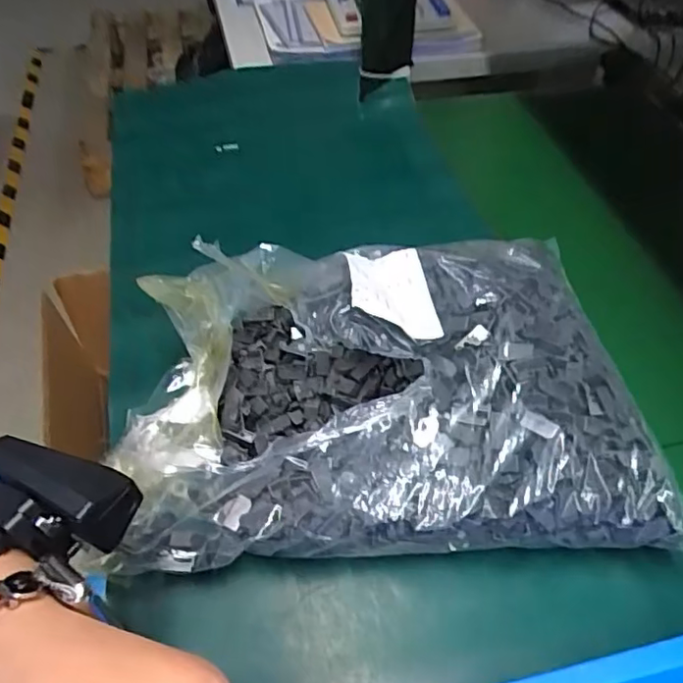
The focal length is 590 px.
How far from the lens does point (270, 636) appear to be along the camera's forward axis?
32.7 cm

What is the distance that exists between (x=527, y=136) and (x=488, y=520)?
20.78 inches

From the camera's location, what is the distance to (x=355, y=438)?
1.089 feet

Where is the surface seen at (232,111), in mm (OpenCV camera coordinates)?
(-132, -273, 759)

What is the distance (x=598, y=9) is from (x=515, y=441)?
0.890m

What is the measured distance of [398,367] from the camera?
1.240 feet

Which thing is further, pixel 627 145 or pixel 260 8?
pixel 260 8

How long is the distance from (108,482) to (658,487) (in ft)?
0.953

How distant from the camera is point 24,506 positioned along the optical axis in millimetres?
237

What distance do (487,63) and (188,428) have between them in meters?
0.693

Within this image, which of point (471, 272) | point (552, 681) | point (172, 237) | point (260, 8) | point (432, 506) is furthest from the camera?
point (260, 8)

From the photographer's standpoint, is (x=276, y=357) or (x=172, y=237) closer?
(x=276, y=357)

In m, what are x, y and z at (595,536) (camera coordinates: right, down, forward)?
(0.149, 0.115, 0.333)

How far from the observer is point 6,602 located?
0.207 metres

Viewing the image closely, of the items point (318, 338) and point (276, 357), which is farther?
point (276, 357)

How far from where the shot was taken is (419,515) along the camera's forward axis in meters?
0.322

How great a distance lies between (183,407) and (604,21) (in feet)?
2.976

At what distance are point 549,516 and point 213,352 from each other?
0.754 feet

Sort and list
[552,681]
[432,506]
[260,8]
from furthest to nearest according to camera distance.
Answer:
[260,8] → [432,506] → [552,681]

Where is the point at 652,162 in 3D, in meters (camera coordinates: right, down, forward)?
(0.352, -0.198, 0.690)

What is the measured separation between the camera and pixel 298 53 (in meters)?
0.810

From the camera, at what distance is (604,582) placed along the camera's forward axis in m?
0.343

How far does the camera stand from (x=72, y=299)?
2.488ft
